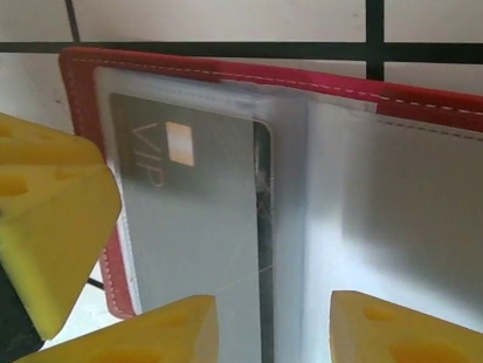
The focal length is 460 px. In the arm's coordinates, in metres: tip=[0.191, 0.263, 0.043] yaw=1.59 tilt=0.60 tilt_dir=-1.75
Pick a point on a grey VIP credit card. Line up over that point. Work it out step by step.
Grey VIP credit card: at (194, 168)
Going straight down, the gripper lands at: (326, 260)
Error right in the image ≈ -0.036 m
Error up in the image ≈ 0.019 m
Image right, in the arm's axes = (cos(yaw), sin(yaw)) = (cos(1.59), sin(1.59)) = (-0.019, 1.000)
Image up, in the arm's axes = (-sin(yaw), cos(yaw)) = (-1.000, -0.019)
Move = error right * image right + error up * image up = -0.036 * (-0.019, 1.000) + 0.019 * (-1.000, -0.019) = (-0.018, -0.036) m
New position = tip + move = (0.191, 0.263) + (-0.018, -0.036) = (0.173, 0.227) m
Length of the move = sqrt((-0.018)^2 + (-0.036)^2) = 0.040 m
Lined up already (within 0.02 m)? 0.040 >= 0.02, so no
